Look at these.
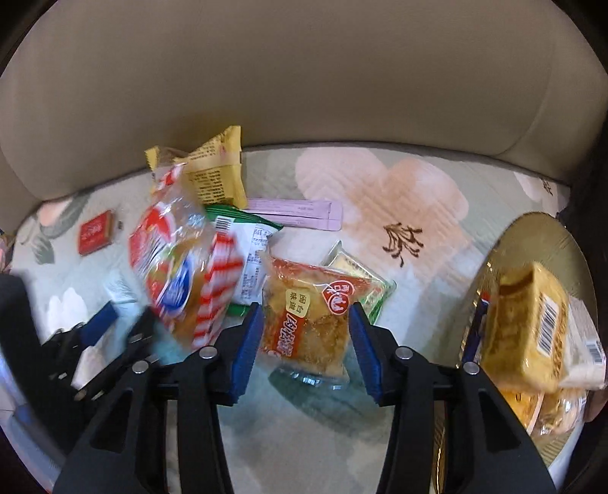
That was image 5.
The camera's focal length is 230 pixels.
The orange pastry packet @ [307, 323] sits 123 mm from the camera.
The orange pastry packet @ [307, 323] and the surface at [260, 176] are 126 mm apart.
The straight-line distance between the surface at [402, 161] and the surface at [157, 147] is 220 mm.
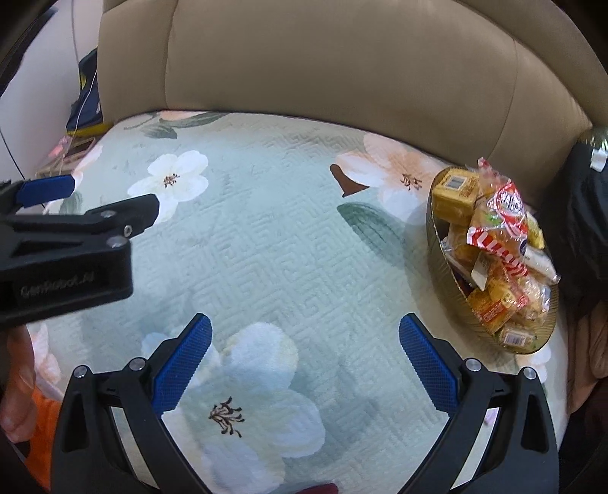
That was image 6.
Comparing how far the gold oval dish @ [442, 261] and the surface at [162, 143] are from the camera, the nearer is the gold oval dish @ [442, 261].
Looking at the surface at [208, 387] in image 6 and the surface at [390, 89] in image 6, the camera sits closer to the surface at [208, 387] in image 6.
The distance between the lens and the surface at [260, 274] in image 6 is 233 mm.
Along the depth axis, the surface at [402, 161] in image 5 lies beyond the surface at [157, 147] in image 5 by 38 mm.
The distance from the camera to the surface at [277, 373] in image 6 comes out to 189 mm.
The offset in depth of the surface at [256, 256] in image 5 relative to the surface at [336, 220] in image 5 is -31 mm.
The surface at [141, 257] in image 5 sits 115 mm from the camera.
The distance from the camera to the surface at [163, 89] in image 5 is 116 mm.
